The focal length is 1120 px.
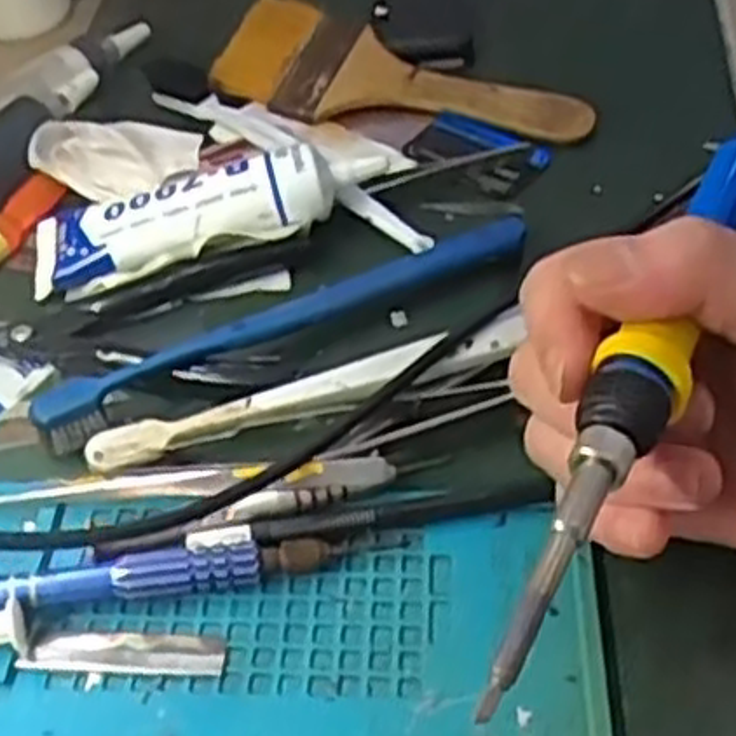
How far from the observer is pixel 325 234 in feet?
1.38

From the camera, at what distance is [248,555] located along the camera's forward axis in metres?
0.31

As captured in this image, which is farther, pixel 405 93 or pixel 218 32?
pixel 218 32

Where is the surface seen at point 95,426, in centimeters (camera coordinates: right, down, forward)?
(-8.7, 1.9, 35.5)

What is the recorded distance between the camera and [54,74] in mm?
492

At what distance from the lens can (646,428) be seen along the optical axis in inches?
9.62

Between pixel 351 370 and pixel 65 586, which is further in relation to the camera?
pixel 351 370

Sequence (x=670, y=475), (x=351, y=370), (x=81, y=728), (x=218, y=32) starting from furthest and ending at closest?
(x=218, y=32), (x=351, y=370), (x=81, y=728), (x=670, y=475)

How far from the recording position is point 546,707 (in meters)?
0.28

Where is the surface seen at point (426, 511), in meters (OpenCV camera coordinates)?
(0.017, 0.042, 0.324)

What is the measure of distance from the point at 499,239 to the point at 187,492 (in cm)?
14.8

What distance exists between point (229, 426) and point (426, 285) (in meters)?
0.09

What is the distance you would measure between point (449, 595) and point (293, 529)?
48 millimetres

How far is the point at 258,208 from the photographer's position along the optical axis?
405mm

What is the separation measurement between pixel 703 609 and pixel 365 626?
9.1cm

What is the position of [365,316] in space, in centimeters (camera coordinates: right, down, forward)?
(-0.1, -1.8, 38.8)

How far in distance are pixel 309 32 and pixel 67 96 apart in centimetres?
10.8

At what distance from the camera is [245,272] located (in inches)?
16.06

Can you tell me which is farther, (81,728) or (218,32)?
(218,32)

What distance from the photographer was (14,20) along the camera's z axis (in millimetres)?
555

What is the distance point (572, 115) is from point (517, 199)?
5.1 centimetres

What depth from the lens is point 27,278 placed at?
16.50 inches

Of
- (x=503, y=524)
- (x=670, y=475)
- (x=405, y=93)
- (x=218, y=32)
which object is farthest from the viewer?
(x=218, y=32)
